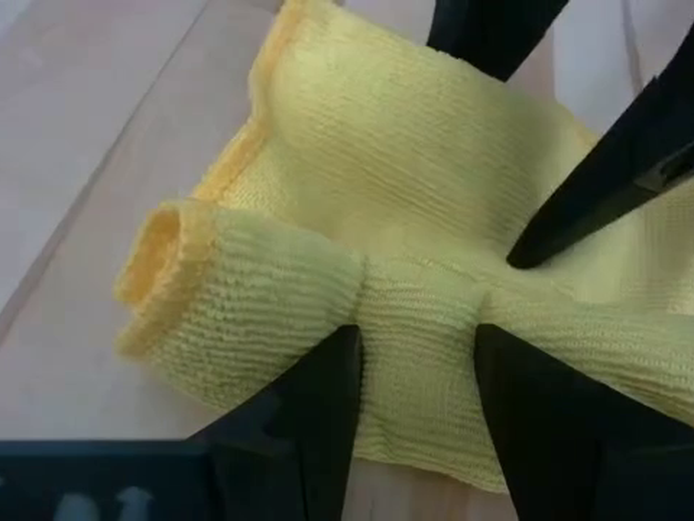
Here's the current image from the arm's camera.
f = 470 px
**Question:** what depth is point x=142, y=175 at
(in centimeters)
**Answer:** approx. 11.8 centimeters

**Question:** So which is further, point x=662, y=34 or point x=145, y=306?
**Answer:** point x=662, y=34

**Question:** Along the viewing direction, how far away is point x=441, y=268 in centimeters?
**Answer:** approx. 11.2 centimeters

**Question:** Camera distance of point x=564, y=307 in centimeters?
**Answer:** approx. 10.5 centimeters

